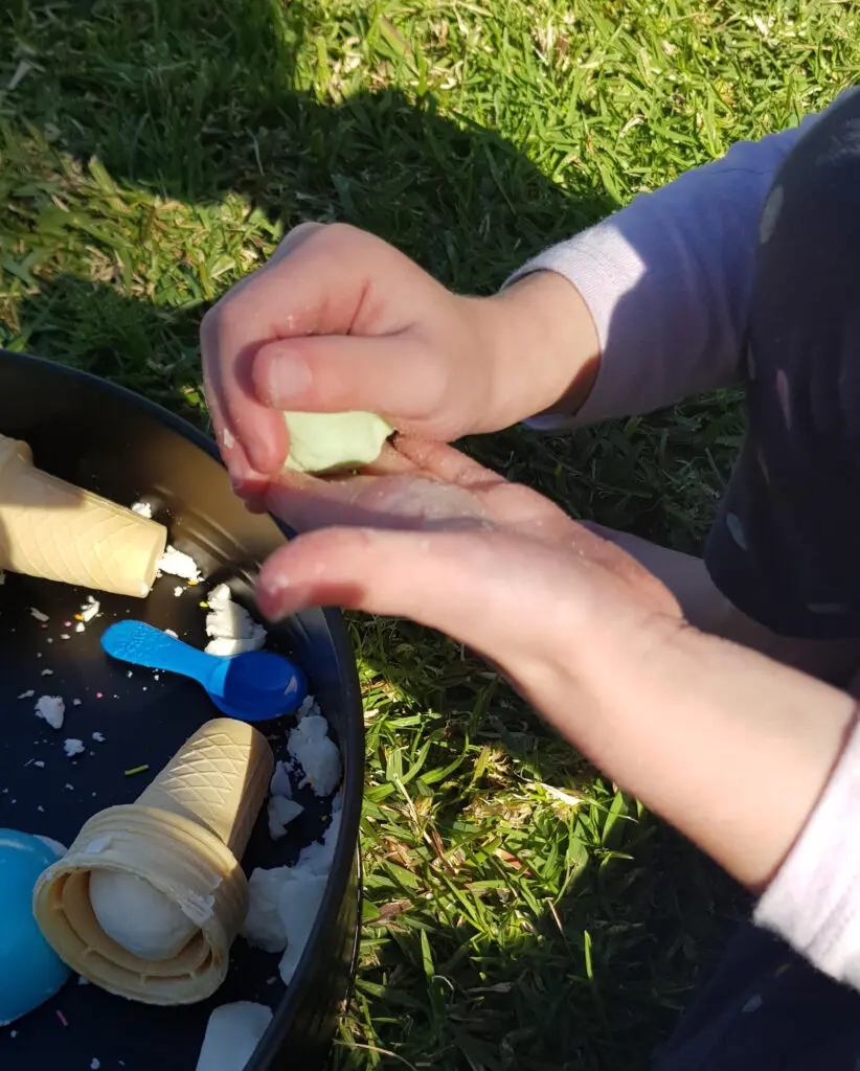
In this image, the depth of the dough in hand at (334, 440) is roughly 15in.
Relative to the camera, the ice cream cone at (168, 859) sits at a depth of 16in.
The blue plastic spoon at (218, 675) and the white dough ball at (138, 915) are 3in apart.
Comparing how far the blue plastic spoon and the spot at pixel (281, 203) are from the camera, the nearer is the blue plastic spoon.
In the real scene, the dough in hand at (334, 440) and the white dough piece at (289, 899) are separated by 5in, point to point.
